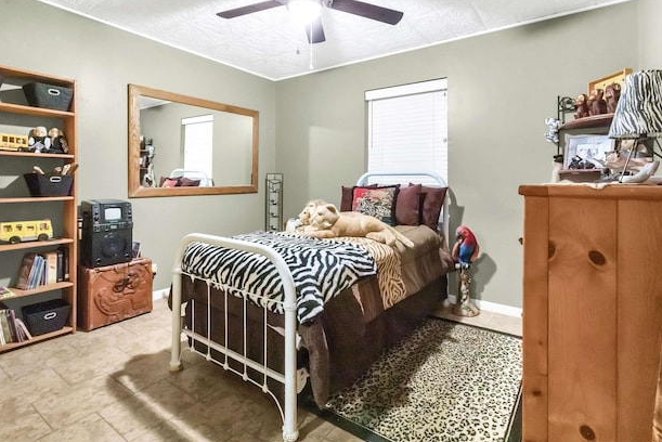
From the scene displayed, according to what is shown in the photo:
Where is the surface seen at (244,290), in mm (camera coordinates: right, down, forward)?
(-426, 343, 1730)

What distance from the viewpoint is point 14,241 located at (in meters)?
2.47

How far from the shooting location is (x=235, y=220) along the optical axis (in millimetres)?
4180

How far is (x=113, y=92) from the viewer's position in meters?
3.07

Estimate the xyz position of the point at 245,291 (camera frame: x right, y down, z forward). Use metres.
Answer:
(-0.42, 0.35, 1.73)

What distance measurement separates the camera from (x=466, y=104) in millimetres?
3220

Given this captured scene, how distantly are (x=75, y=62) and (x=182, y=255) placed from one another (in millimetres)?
2026

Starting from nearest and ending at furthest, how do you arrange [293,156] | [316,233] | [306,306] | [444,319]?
1. [306,306]
2. [316,233]
3. [444,319]
4. [293,156]

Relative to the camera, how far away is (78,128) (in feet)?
9.41

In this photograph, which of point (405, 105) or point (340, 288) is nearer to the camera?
point (340, 288)

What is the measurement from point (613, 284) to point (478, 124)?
8.78ft

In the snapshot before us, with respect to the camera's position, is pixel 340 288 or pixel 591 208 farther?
pixel 340 288

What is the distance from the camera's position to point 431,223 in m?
3.09

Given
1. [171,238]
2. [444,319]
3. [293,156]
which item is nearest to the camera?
[444,319]

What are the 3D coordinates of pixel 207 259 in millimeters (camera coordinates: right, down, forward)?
(-680, 212, 1942)

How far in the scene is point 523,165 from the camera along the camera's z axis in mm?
2969

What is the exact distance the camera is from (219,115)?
393cm

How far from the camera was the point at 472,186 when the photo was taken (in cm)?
323

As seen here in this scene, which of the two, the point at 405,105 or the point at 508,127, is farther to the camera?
the point at 405,105

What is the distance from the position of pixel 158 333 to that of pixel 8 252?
1.21 m

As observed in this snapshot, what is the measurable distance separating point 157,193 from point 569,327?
346 cm

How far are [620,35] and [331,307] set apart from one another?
2.90 meters

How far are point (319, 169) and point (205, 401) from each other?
9.46ft
